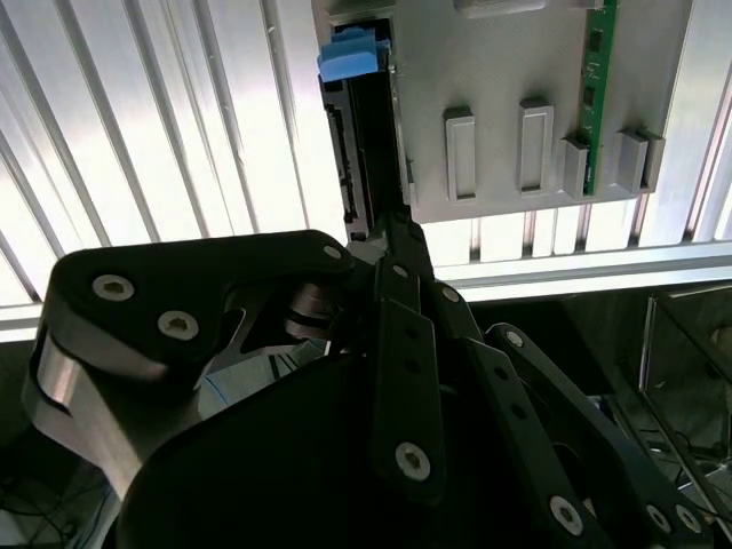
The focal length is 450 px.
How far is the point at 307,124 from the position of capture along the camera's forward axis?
29.5cm

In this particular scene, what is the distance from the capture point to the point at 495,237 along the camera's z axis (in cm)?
33.6

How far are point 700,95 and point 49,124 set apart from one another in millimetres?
420

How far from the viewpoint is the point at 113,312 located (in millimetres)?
71

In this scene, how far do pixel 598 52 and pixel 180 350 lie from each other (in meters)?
0.273

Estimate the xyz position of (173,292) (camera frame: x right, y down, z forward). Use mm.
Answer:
(-34, 4, 79)

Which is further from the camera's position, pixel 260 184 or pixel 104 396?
pixel 260 184

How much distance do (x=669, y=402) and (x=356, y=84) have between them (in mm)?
1651

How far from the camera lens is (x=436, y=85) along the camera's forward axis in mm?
274

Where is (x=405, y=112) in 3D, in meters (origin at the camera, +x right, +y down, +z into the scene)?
(0.025, -0.100, 0.283)

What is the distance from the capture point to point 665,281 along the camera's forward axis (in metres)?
0.353

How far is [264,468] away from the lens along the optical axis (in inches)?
2.53

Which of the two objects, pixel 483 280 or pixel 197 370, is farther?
pixel 483 280

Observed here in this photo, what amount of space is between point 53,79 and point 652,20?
0.363 metres

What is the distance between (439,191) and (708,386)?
1.500m

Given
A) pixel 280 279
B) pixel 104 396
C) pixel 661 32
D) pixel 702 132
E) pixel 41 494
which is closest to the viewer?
pixel 104 396

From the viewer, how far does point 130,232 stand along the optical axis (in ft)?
1.111

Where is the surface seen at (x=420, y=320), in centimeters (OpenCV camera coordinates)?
(1.2, 1.1, 9.8)

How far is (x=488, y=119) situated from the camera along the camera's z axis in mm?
283

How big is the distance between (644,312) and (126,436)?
147.6 cm

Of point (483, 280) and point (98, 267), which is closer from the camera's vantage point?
point (98, 267)

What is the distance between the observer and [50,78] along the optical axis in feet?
0.926

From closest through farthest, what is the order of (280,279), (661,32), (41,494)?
(280,279), (661,32), (41,494)
